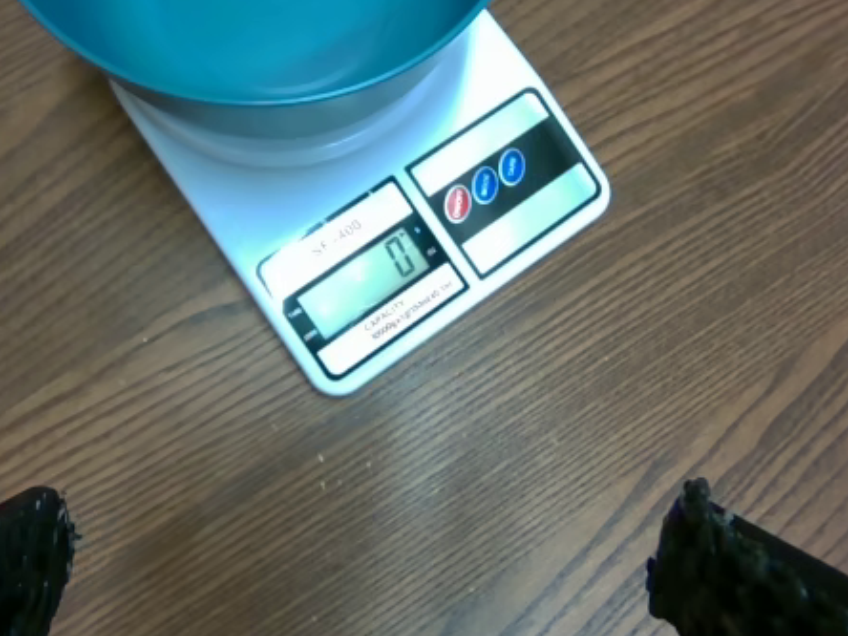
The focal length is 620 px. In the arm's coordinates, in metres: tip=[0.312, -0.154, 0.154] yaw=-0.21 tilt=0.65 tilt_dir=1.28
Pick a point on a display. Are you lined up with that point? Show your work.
Display: pixel (382, 268)
Where the gripper would land if lowered straight down: (349, 465)
Gap right in the image ~ 0.011 m
Gap up in the image ~ 0.077 m
Image right, in the arm's axes = (cos(yaw), sin(yaw)) = (cos(-0.21), sin(-0.21)) = (0.978, -0.208)
Image up, in the arm's axes = (-sin(yaw), cos(yaw)) = (0.208, 0.978)
Move = gap right * image right + gap up * image up = 0.011 * (0.978, -0.208) + 0.077 * (0.208, 0.978) = (0.027, 0.073) m
Target = tip + move = (0.312, -0.154) + (0.027, 0.073) = (0.339, -0.081) m
Length of the move = sqrt(0.027**2 + 0.073**2) = 0.078 m
Lined up (within 0.02 m)? 0.078 >= 0.02, so no
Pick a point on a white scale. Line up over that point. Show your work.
White scale: pixel (382, 218)
Where the gripper would land if lowered straight down: (349, 465)
Gap right in the image ~ 0.011 m
Gap up in the image ~ 0.096 m
Image right, in the arm's axes = (cos(yaw), sin(yaw)) = (cos(-0.21), sin(-0.21)) = (0.978, -0.208)
Image up, in the arm's axes = (-sin(yaw), cos(yaw)) = (0.208, 0.978)
Move = gap right * image right + gap up * image up = 0.011 * (0.978, -0.208) + 0.096 * (0.208, 0.978) = (0.031, 0.092) m
Target = tip + move = (0.312, -0.154) + (0.031, 0.092) = (0.343, -0.062) m
Length of the move = sqrt(0.031**2 + 0.092**2) = 0.097 m
Lined up before the move (within 0.02 m)? 0.097 >= 0.02, so no
